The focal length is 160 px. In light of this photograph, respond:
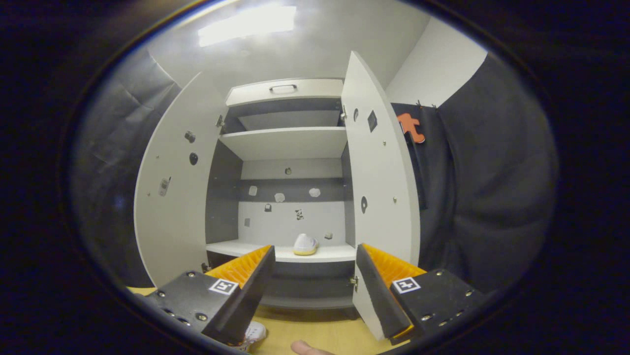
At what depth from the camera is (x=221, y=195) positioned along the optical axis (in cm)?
54.0

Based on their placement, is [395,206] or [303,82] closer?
[395,206]

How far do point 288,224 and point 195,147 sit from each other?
515mm

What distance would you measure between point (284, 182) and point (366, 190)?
0.461m

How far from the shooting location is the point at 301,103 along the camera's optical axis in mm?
573

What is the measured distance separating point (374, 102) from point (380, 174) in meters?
0.156

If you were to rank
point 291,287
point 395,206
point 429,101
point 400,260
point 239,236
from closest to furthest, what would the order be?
point 400,260 < point 395,206 < point 291,287 < point 239,236 < point 429,101

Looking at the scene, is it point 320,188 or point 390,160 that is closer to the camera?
point 390,160

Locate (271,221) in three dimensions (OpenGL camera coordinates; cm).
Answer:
(-20.1, -20.3, -66.8)

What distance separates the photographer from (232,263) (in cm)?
9.6

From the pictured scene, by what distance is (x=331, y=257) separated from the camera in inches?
15.56

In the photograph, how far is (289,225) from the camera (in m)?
0.671

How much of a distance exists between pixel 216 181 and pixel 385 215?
55.7cm

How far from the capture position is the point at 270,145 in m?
0.609

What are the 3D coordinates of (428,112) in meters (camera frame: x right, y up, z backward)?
(0.905, 0.628, -0.916)

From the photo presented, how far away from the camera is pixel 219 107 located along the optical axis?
44.8 centimetres

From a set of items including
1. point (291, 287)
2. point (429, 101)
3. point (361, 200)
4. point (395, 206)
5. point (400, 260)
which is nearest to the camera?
point (400, 260)

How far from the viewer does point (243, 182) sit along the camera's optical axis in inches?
27.19

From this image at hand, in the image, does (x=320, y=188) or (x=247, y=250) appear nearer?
(x=247, y=250)

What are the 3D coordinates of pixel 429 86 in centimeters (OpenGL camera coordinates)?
(109.6, 104.4, -96.0)

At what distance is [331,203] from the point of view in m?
0.708

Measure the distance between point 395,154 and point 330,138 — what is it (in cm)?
39.9

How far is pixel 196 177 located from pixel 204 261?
0.981 ft
